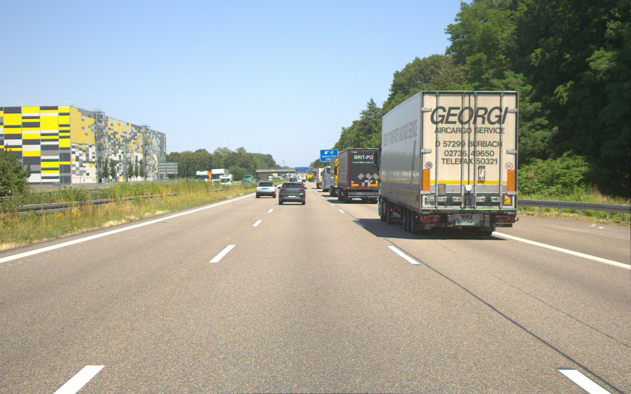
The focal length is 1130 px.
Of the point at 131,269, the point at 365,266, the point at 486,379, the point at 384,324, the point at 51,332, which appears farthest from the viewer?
the point at 365,266

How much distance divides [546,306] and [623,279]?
14.6 feet

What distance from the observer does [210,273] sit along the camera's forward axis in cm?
1818

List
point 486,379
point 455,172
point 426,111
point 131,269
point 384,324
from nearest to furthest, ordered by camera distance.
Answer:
point 486,379, point 384,324, point 131,269, point 455,172, point 426,111

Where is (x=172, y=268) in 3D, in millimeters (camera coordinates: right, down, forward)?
(-2373, 1259, 18884)

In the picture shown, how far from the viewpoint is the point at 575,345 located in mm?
10404

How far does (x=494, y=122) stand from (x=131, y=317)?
18098 mm

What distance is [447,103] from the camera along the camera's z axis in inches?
1137

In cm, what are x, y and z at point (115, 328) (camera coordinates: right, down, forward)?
(-200, 136, 1140)

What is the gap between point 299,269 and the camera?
19060 millimetres

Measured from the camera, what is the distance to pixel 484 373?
29.2 ft

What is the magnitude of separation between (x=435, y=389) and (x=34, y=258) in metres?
14.2

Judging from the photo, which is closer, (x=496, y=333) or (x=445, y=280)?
(x=496, y=333)

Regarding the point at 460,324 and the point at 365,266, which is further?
the point at 365,266

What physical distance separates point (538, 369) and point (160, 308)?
5507 millimetres

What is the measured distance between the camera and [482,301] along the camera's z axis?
46.7 ft

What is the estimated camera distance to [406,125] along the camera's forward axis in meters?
37.9

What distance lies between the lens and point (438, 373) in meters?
8.88

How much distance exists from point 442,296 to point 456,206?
1444cm

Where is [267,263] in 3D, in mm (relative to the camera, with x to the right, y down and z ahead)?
(-832, 1259, 20332)

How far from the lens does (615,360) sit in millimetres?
9590

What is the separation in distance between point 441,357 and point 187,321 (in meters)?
3.27
